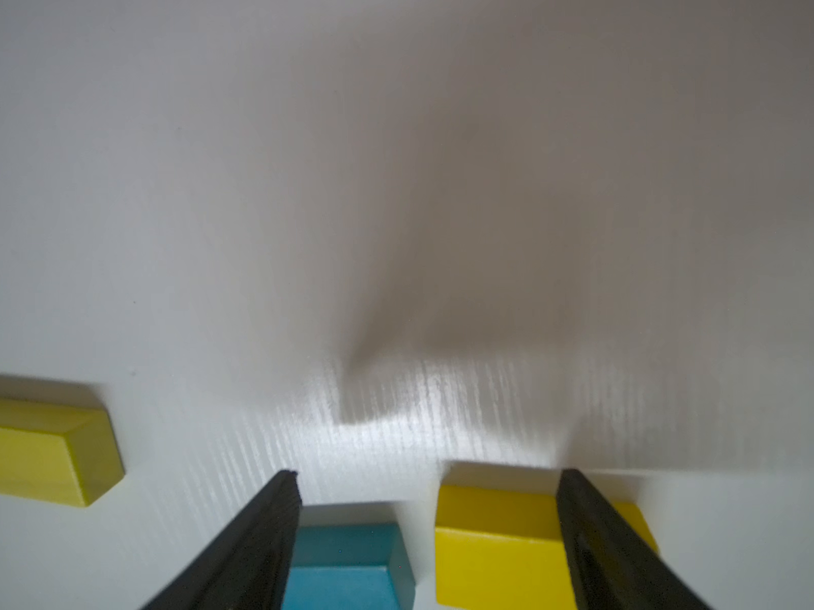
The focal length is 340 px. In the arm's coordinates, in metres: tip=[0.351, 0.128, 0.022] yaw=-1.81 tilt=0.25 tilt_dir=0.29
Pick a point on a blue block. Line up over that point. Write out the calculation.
Blue block: at (352, 568)
Spot straight below the gripper: (429, 457)
Gap right in the image: about -0.023 m
Gap up in the image: about -0.030 m
Image right, in the arm's axes = (cos(yaw), sin(yaw)) = (cos(-1.81), sin(-1.81)) = (-0.237, -0.972)
Image up, in the arm's axes = (-sin(yaw), cos(yaw)) = (0.972, -0.237)
Move = gap right * image right + gap up * image up = -0.023 * (-0.237, -0.972) + (-0.030) * (0.972, -0.237) = (-0.024, 0.029) m
Goal = tip + move = (0.351, 0.128) + (-0.024, 0.029) = (0.327, 0.157) m
Length of the move = sqrt((-0.024)^2 + 0.029^2) = 0.038 m
Lined up before moving (within 0.02 m)? 0.038 >= 0.02, so no
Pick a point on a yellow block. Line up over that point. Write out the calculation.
Yellow block: at (16, 448)
Spot straight below the gripper: (429, 457)
Gap right in the image: about -0.138 m
Gap up in the image: about -0.001 m
Image right, in the arm's axes = (cos(yaw), sin(yaw)) = (cos(-1.81), sin(-1.81)) = (-0.237, -0.972)
Image up, in the arm's axes = (-sin(yaw), cos(yaw)) = (0.972, -0.237)
Move = gap right * image right + gap up * image up = -0.138 * (-0.237, -0.972) + (-0.001) * (0.972, -0.237) = (0.032, 0.134) m
Goal = tip + move = (0.351, 0.128) + (0.032, 0.134) = (0.383, 0.262) m
Length of the move = sqrt(0.032^2 + 0.134^2) = 0.138 m
Lined up before moving (within 0.02 m)? 0.138 >= 0.02, so no
